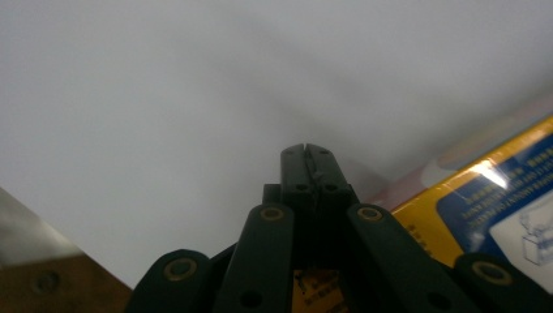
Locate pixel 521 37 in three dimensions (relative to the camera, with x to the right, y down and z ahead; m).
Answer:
(0.131, -0.064, 0.151)

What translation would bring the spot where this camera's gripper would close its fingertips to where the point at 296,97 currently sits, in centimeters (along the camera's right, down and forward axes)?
(0.2, -3.8, 4.0)

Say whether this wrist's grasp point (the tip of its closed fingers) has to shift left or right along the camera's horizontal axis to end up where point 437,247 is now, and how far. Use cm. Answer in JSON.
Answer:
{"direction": "right", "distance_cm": 4.4}

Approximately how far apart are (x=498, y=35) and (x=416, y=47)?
0.044 m

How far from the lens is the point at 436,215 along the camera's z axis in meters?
0.093

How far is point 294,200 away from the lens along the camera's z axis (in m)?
0.080

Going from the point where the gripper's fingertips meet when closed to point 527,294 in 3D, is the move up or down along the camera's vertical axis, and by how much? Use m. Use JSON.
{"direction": "down", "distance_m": 0.018}

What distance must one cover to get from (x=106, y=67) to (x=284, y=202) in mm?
142

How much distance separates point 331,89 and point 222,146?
0.066 m

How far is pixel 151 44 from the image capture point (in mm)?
161

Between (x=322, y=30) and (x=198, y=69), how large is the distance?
72mm

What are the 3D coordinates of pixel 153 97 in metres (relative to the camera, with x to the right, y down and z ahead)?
(-0.068, -0.033, 0.156)

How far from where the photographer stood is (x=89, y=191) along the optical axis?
15.1 cm

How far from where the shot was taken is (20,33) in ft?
0.545

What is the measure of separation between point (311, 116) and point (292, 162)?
0.188 feet

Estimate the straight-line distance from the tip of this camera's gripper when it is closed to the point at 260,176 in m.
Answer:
0.040

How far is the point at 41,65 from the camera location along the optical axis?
0.162m

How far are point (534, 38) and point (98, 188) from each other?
246mm

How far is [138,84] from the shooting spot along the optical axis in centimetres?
15.8

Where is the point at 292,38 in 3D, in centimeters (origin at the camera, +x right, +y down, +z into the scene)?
(0.9, -6.5, 15.7)

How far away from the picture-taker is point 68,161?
154mm

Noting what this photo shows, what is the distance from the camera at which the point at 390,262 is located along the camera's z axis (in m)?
0.056
